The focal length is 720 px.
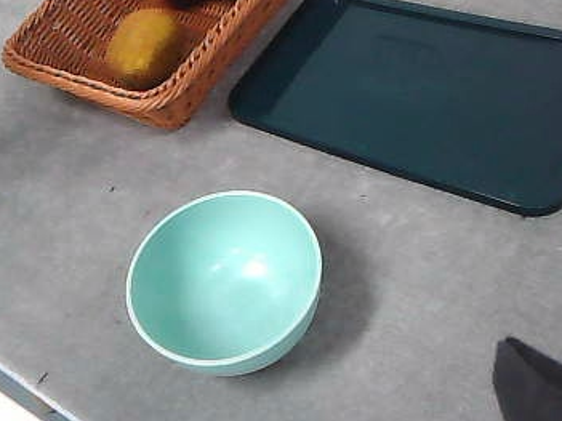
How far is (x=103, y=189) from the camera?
1.841 feet

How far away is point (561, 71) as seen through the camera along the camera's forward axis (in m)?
0.531

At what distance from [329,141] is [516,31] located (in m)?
0.168

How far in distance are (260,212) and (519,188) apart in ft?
0.552

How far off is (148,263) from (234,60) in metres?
0.223

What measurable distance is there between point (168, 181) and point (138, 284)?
0.397ft

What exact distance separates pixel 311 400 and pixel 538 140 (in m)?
0.233

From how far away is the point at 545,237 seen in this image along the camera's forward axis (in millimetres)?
460

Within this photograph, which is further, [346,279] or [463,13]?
[463,13]

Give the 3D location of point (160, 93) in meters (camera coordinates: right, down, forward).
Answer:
(-0.088, -0.086, 0.522)

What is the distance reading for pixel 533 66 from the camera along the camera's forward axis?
53.9 centimetres

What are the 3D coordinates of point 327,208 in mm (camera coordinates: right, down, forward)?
(32, -1, 507)

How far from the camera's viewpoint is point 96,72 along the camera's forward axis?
63.4 centimetres

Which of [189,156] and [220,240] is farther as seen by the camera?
[189,156]

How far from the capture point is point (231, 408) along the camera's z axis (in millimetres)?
435

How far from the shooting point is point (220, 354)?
1.449 ft

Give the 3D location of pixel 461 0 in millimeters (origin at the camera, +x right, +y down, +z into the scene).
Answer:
(148, -173, 602)

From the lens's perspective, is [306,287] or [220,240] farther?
[220,240]

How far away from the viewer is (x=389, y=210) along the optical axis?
0.496m

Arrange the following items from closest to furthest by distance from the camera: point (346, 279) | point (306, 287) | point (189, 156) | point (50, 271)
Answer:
point (306, 287)
point (346, 279)
point (50, 271)
point (189, 156)

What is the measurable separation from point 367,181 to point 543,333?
0.504 feet

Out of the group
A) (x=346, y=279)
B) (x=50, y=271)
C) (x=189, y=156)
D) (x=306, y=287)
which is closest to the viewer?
(x=306, y=287)

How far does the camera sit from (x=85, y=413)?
0.452m
